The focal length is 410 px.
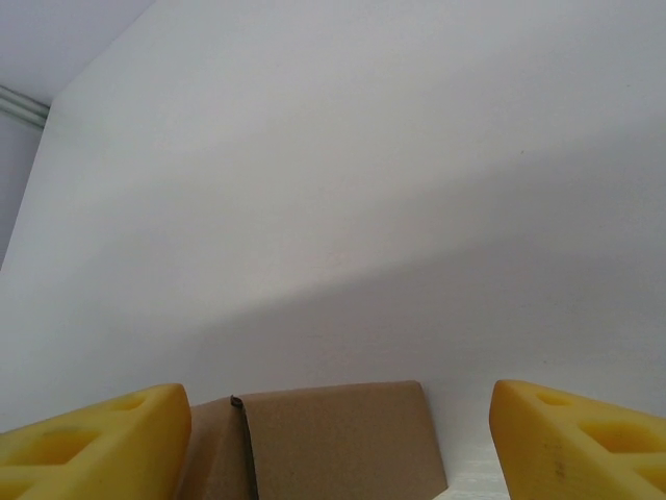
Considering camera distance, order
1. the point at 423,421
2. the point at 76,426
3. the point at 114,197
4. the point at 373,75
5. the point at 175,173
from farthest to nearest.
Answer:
the point at 114,197
the point at 175,173
the point at 373,75
the point at 423,421
the point at 76,426

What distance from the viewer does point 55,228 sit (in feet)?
1.66

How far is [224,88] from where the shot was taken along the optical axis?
1.166ft

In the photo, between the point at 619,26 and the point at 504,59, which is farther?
the point at 504,59

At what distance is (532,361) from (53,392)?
415 millimetres

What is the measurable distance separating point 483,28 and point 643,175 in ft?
0.37

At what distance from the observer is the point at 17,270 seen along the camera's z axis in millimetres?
549

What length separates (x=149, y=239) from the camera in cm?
35.4

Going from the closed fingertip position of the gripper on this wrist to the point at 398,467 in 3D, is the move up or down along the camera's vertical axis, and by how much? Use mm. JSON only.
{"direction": "down", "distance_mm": 37}

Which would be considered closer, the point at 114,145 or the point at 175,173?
the point at 175,173

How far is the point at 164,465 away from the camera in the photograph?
82 mm

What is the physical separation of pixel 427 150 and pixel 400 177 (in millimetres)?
19

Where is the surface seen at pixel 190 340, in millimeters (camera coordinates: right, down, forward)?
(-99, 62, 278)

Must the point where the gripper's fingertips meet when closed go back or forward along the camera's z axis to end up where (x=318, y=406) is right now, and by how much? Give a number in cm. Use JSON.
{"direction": "forward", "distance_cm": 2.1}

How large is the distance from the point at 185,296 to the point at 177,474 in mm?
222

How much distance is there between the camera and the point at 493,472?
149 millimetres

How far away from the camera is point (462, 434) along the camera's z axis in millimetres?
159

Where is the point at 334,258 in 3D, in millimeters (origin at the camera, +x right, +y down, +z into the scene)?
(-1, 5, 225)

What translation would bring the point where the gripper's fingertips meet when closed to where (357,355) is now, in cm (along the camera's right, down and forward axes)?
(1.0, 1.6, 10.4)

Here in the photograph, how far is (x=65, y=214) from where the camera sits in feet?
1.65

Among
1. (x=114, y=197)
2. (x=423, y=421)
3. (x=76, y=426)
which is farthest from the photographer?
(x=114, y=197)

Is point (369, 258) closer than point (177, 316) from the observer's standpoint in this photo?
Yes

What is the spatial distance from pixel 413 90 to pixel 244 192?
136 millimetres

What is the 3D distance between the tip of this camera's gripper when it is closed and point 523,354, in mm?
94

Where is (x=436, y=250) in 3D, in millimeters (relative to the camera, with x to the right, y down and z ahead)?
(47, 0, 190)

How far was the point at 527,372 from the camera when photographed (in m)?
0.15

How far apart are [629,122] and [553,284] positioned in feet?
0.23
